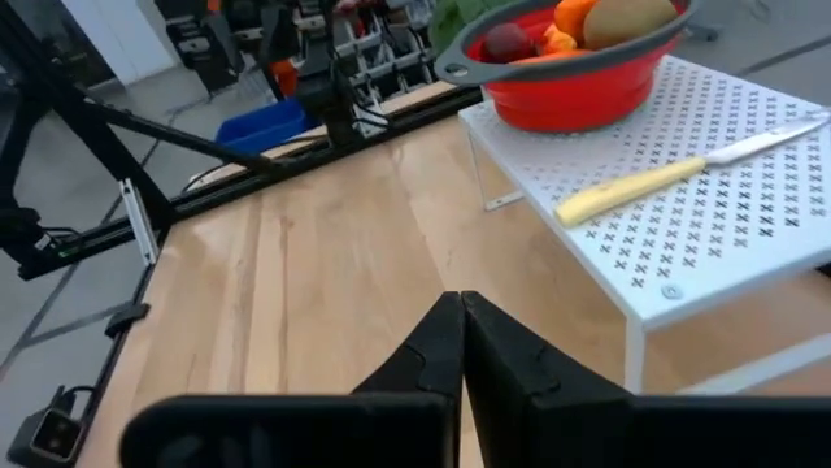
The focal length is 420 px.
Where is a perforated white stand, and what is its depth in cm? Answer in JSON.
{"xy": [696, 242], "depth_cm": 24.4}
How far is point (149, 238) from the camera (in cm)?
69.0
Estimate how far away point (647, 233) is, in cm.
26.0
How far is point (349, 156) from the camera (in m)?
0.766
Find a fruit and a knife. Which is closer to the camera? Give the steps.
Fruit: at (509, 47), depth ~ 38.5 cm
Knife: at (616, 193), depth ~ 27.8 cm
Depths: 27.8 < 38.5
Closer to the camera: knife
